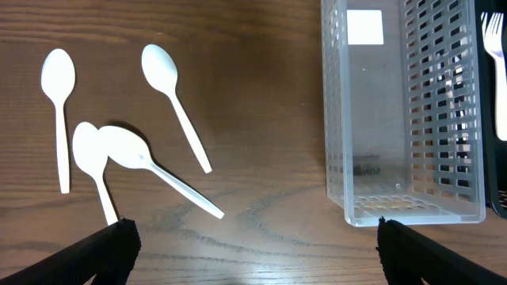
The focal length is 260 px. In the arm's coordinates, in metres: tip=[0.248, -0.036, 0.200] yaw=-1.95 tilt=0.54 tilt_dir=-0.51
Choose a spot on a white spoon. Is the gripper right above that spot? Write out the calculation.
White spoon: at (59, 72)
Going straight down, the gripper lands at: (240, 184)
Offset right in the picture ≈ -0.213 m
Offset up in the picture ≈ 0.127 m
Picture right, in the arm's axes = (cos(yaw), sin(yaw)) = (cos(-1.95), sin(-1.95)) = (-0.370, -0.929)
Picture up, in the arm's axes = (-sin(yaw), cos(yaw)) = (0.929, -0.370)
Move = offset right × picture right + offset up × picture up = -0.213 × (-0.370, -0.929) + 0.127 × (0.929, -0.370) = (0.197, 0.151) m
Target = tip + move = (0.248, -0.036) + (0.197, 0.151) = (0.445, 0.115) m
Distance to move = √(0.197² + 0.151²) = 0.248 m
Lined up (within 0.02 m)? 0.248 ≥ 0.02, so no
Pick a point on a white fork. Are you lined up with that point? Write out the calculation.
White fork: at (492, 32)
Going straight down, the gripper lands at: (240, 184)
Offset right in the picture ≈ 0.311 m
Offset up in the picture ≈ 0.192 m
Picture right, in the arm's axes = (cos(yaw), sin(yaw)) = (cos(-1.95), sin(-1.95)) = (-0.370, -0.929)
Picture up, in the arm's axes = (-sin(yaw), cos(yaw)) = (0.929, -0.370)
Move = offset right × picture right + offset up × picture up = 0.311 × (-0.370, -0.929) + 0.192 × (0.929, -0.370) = (0.063, -0.360) m
Target = tip + move = (0.248, -0.036) + (0.063, -0.360) = (0.311, -0.396) m
Distance to move = √(0.063² + (-0.360)²) = 0.365 m
Lined up (within 0.02 m)? 0.365 ≥ 0.02, so no
